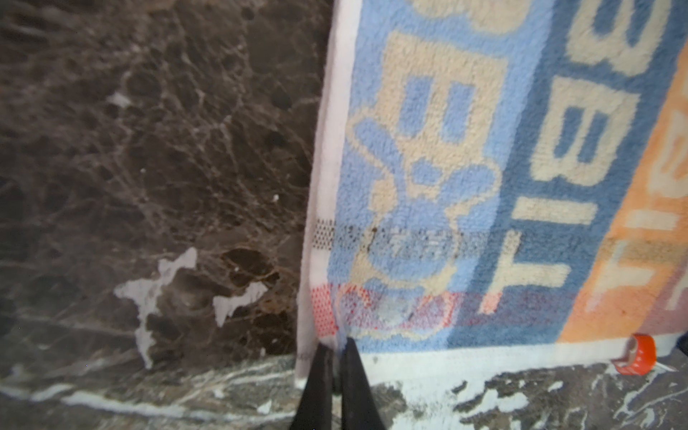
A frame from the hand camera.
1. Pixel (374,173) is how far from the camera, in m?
0.080
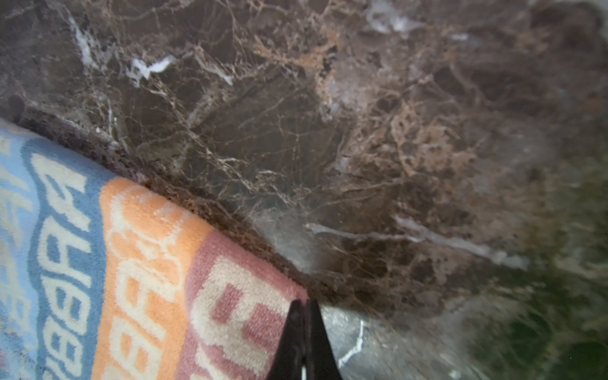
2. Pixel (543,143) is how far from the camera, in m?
0.070
